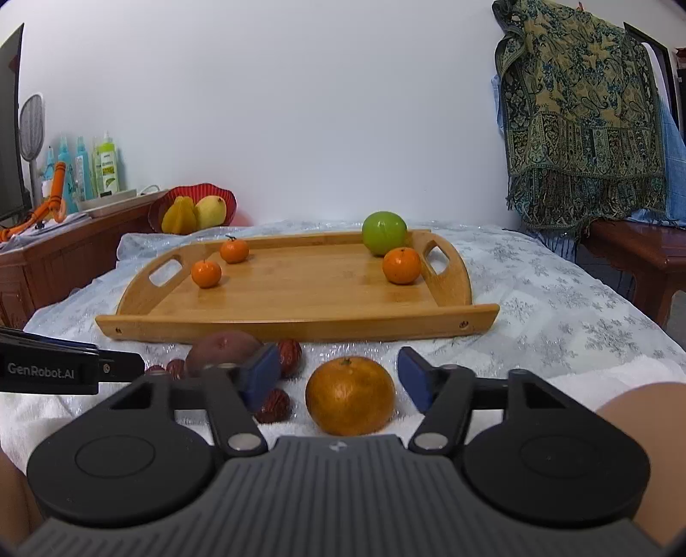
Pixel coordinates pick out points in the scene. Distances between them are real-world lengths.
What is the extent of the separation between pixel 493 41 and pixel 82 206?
3.675ft

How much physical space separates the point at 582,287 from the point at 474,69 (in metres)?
0.64

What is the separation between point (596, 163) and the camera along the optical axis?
22.75 inches

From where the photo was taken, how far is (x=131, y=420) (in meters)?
0.06

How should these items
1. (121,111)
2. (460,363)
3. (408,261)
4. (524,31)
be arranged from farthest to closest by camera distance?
(121,111) → (524,31) → (408,261) → (460,363)

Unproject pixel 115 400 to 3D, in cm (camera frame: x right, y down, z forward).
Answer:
(-6.0, 3.4, 6.4)

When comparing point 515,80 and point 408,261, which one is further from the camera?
point 515,80

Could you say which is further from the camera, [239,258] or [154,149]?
[154,149]

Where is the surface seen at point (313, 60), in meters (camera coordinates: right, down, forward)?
(-0.069, -0.544, 0.683)

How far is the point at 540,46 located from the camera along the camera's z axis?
52.3 centimetres

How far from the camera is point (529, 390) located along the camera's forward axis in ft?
0.25

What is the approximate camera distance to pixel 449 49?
641mm

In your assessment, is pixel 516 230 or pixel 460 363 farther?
pixel 516 230

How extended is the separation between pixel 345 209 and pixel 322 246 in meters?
0.37

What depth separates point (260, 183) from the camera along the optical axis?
0.81 meters

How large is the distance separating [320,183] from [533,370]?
0.70m

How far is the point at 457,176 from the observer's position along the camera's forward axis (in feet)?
2.50

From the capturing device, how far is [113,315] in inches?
10.25

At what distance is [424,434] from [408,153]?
0.79 metres

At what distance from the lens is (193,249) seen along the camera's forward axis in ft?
1.47

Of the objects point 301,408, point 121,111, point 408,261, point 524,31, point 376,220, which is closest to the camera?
point 301,408

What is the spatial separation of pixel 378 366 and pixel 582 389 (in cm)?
13.5

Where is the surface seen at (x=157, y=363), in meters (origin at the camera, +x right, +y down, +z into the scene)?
(-0.159, 0.079, 0.239)
